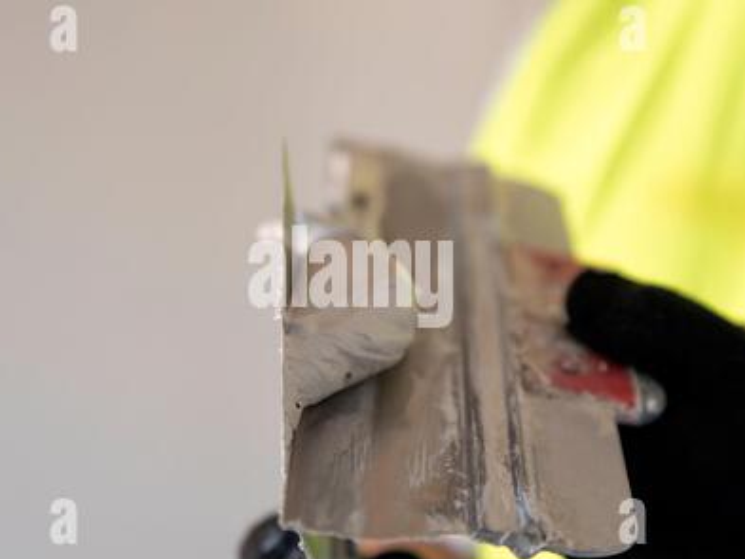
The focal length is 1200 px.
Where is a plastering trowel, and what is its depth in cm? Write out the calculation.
Position in the image: (461, 383)
Opposite edges: (419, 160), (495, 542)
Size in pixels = sqrt((495 - 419)^2 + (542 - 160)^2) = 389 px
True size ≈ 20.0 cm
Distance from the camera = focal length * true size / size in pixels = 1200 * 20.0 / 389 = 61.7 cm
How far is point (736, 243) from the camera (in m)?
0.774
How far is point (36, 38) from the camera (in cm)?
61.0
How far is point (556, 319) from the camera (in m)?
0.697
